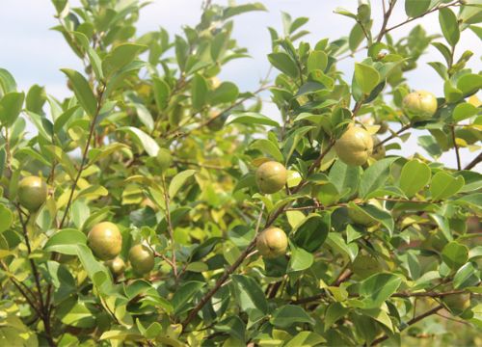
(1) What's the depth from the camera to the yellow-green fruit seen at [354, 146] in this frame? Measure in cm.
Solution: 77.3
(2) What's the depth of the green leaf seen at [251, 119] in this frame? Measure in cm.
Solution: 87.6
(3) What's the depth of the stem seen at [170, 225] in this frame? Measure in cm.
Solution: 89.2
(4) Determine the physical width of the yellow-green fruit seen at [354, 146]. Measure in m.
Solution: 0.034
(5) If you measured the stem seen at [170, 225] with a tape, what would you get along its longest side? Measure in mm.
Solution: 107
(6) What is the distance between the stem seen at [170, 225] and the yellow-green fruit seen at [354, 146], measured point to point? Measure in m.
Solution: 0.224
